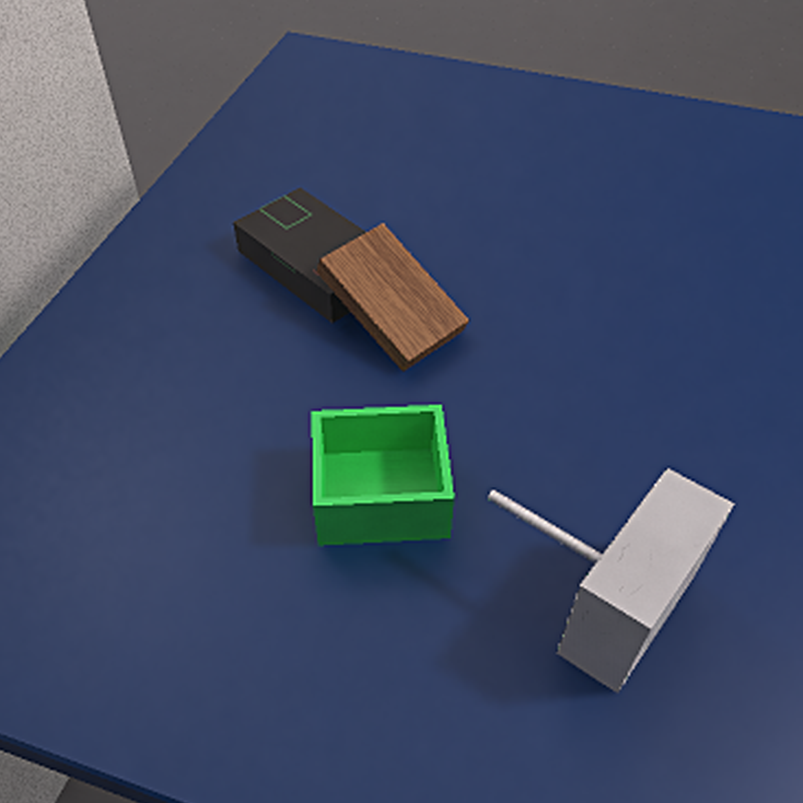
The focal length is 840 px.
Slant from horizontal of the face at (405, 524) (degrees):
90
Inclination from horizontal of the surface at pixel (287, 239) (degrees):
0
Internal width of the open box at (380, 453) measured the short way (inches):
2.2
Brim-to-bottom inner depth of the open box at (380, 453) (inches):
1.3
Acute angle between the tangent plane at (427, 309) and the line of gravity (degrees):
69
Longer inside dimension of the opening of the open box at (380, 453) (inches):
2.5
